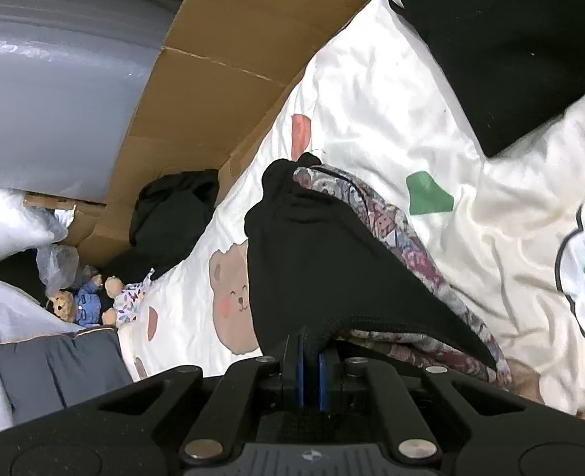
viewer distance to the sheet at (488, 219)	24.6cm
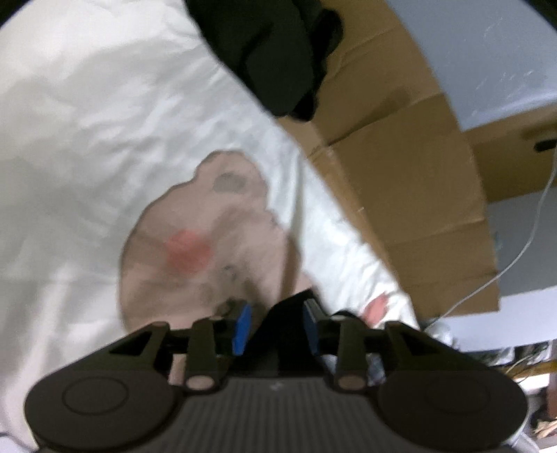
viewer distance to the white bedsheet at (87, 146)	14.0cm
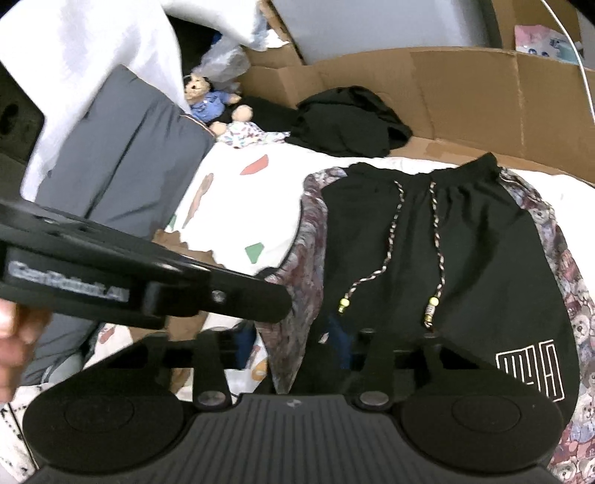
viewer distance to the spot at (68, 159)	53.9cm
